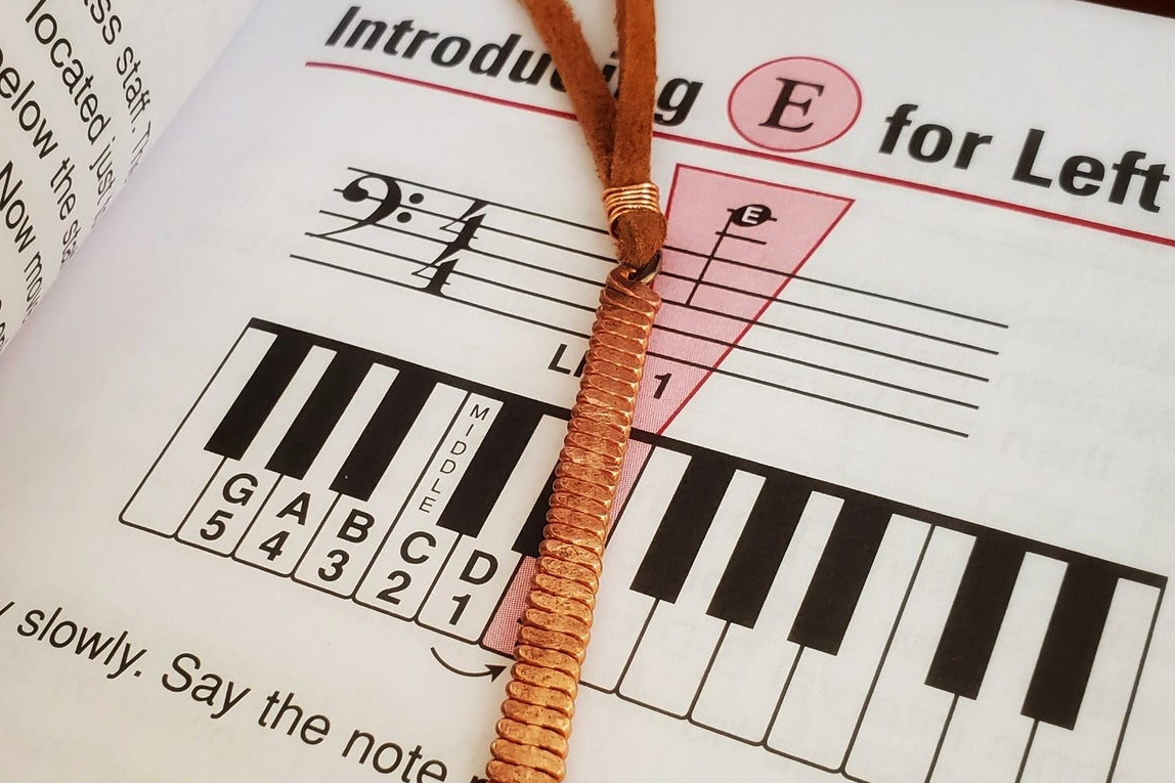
Q: How far does the coiled copper wire lie from the point of view of this shot?
A: about 5.5 in
Q: How far does the piano keyboard diagram at x=683, y=579 lie from the point of view of this shot?
A: about 5.9 in
Q: How far does the wire wrapped knot lie from the point of view of this shot?
A: about 6.3 in
Q: Estimate the physical length of the piano keyboard diagram at x=683, y=579 from the picture.
A: about 3.6 in
